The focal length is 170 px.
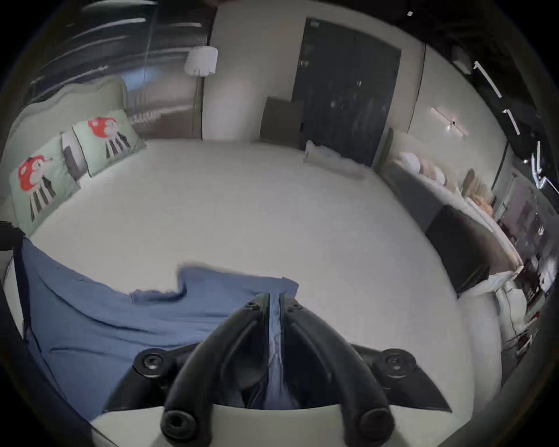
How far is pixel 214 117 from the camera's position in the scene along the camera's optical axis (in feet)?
6.61

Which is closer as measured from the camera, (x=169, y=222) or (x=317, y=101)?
(x=169, y=222)

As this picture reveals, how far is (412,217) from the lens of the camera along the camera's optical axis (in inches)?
54.80

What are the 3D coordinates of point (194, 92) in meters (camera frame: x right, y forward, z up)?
(-1.197, 1.631, 1.856)

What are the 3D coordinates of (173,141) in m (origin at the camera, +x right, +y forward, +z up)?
(-0.719, 0.881, 0.564)

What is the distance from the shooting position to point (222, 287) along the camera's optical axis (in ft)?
0.70

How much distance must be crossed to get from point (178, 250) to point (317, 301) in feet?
0.84

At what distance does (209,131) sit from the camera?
7.041 ft

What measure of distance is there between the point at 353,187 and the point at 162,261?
661mm

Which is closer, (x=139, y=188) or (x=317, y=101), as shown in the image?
(x=139, y=188)

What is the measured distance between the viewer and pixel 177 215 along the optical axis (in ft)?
1.10

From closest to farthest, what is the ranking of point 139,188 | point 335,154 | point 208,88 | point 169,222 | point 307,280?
point 307,280 → point 169,222 → point 139,188 → point 335,154 → point 208,88

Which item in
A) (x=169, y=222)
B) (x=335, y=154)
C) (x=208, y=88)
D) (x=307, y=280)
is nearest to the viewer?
(x=307, y=280)

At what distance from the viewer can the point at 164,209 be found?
34.2 cm

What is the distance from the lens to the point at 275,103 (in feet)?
4.34

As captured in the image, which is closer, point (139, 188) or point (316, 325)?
point (316, 325)

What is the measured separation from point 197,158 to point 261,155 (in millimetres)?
290

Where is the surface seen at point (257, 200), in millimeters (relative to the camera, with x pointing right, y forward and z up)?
(-56, 423, 61)

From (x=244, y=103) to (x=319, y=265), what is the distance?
2487 mm

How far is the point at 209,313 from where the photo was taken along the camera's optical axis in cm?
17.0

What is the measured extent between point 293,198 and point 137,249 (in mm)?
405

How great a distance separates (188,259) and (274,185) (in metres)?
0.34

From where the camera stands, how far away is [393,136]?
182.8 cm
